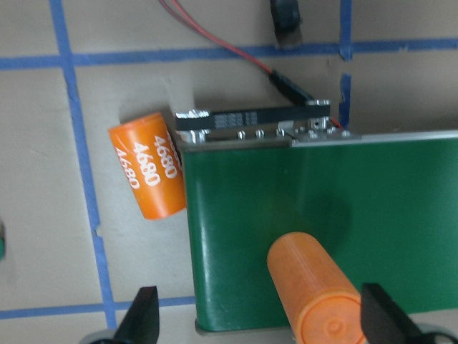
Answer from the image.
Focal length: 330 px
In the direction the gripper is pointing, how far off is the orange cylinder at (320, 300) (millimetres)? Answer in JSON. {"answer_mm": 32}
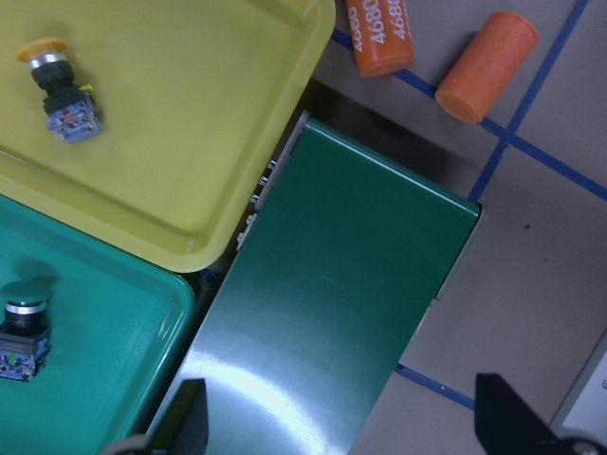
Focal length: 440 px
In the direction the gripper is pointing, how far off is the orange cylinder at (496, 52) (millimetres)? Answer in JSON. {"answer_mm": 209}
